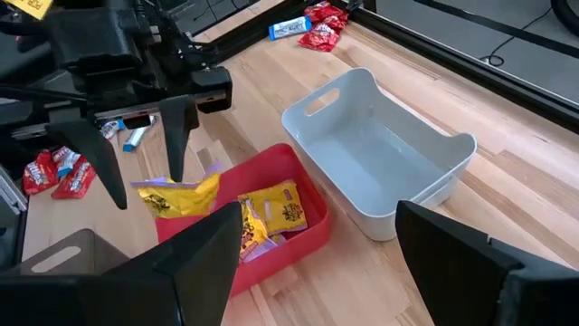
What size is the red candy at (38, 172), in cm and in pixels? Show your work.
Real span ≈ 6.3 cm
Opposite edges: (23, 180), (55, 165)
Span in the image = √((55 − 23)² + (180 − 165)²) = 35 px
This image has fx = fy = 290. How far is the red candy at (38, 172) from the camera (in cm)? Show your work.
Distance from the camera = focal length × real span ÷ span in the image = 290 × 6.3 ÷ 35 = 52.2 cm
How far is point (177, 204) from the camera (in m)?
0.23
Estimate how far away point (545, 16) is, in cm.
169.1
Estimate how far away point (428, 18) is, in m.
1.98
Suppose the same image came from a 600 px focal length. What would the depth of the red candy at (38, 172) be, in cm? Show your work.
Distance from the camera = focal length × real span ÷ span in the image = 600 × 6.3 ÷ 35 = 108.0 cm
